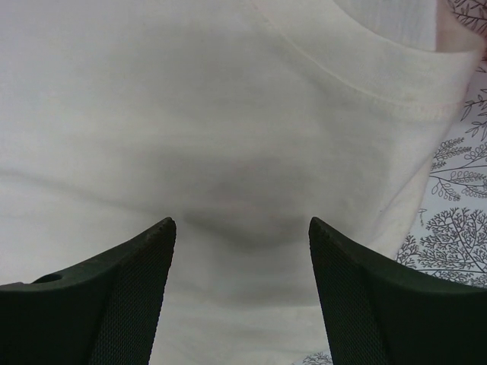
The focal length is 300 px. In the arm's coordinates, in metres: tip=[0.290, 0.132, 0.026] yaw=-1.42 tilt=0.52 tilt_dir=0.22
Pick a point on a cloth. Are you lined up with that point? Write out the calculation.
Cloth: at (240, 119)
Going straight down, the gripper lands at: (242, 211)
Error right in the image ~ -0.002 m
Error up in the image ~ 0.049 m
Image right, in the arm's axes = (cos(yaw), sin(yaw)) = (cos(-1.42), sin(-1.42)) = (0.150, -0.989)
Image up, in the arm's axes = (-sin(yaw), cos(yaw)) = (0.989, 0.150)
Move = error right * image right + error up * image up = -0.002 * (0.150, -0.989) + 0.049 * (0.989, 0.150) = (0.048, 0.009) m
New position = tip + move = (0.290, 0.132) + (0.048, 0.009) = (0.338, 0.141) m
Distance to move = sqrt(0.048**2 + 0.009**2) = 0.049 m
Lined up (within 0.02 m)? 0.049 >= 0.02, so no
